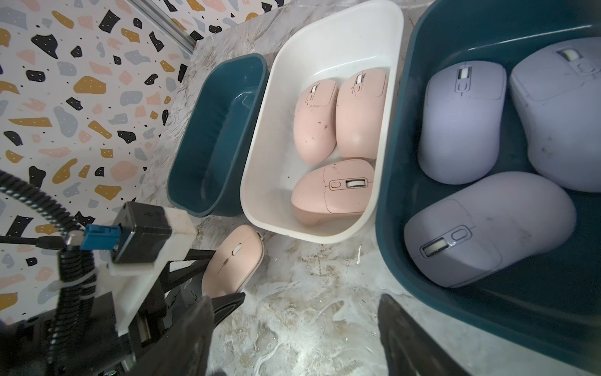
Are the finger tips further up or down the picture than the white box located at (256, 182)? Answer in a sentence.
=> The finger tips are further down in the picture.
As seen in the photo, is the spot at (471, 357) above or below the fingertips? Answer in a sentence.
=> In the photo, the spot at (471, 357) is below the fingertips.
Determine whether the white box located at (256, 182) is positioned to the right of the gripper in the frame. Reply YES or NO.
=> NO
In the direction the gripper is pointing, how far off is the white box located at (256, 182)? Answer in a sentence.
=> The fingertips would come level with the white box located at (256, 182) after a forward move of 17.6 cm.
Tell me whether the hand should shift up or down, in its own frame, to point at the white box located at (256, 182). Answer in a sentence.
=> In the end effector's frame, the vertical direction toward the white box located at (256, 182) is down.
